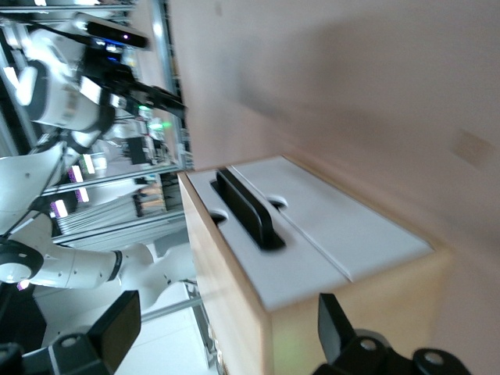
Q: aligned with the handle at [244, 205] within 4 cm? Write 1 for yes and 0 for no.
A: 1
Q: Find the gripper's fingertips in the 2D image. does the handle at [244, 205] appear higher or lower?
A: Higher.
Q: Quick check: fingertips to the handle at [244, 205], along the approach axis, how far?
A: 205 mm.
